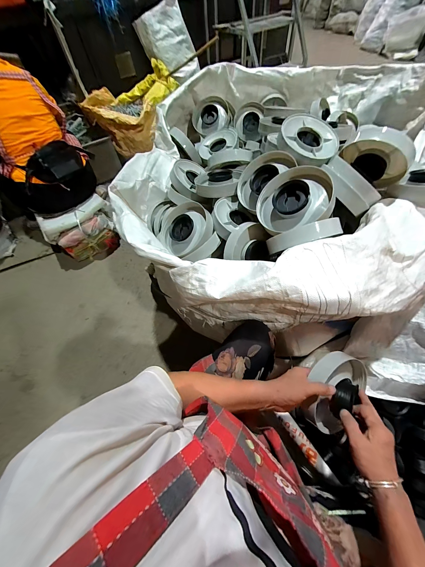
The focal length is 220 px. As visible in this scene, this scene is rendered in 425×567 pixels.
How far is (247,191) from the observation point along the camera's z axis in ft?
2.038

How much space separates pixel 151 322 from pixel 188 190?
0.623 m

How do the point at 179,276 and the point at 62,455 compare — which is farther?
the point at 179,276

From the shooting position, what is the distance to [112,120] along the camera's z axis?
56.74 inches

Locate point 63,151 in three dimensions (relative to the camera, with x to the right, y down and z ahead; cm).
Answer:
(-68.2, -60.3, 99.9)

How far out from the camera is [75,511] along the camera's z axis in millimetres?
131

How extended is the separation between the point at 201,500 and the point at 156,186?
77.1cm

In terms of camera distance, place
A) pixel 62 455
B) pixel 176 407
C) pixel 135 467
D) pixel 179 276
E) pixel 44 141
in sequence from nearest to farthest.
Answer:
pixel 62 455 < pixel 135 467 < pixel 176 407 < pixel 179 276 < pixel 44 141

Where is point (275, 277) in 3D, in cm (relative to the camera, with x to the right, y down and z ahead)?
(11.2, -1.0, 38.4)

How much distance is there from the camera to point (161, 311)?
3.472 feet

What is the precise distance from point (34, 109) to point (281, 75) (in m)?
1.133

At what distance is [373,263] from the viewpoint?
1.327 feet

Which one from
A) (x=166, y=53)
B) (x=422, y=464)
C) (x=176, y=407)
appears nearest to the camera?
(x=176, y=407)

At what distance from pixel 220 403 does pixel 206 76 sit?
1.214m

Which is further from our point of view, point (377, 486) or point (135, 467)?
point (377, 486)

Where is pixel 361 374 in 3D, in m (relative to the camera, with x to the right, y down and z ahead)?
(0.320, 0.196, 0.469)

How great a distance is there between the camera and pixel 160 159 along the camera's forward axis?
30.23 inches

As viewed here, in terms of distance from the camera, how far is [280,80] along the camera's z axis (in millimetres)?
1042

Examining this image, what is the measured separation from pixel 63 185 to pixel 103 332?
756mm

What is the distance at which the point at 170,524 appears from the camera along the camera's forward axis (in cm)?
15.0

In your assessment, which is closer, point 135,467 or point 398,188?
point 135,467

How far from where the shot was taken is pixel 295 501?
25.7cm

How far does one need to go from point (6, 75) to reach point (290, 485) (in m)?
1.535
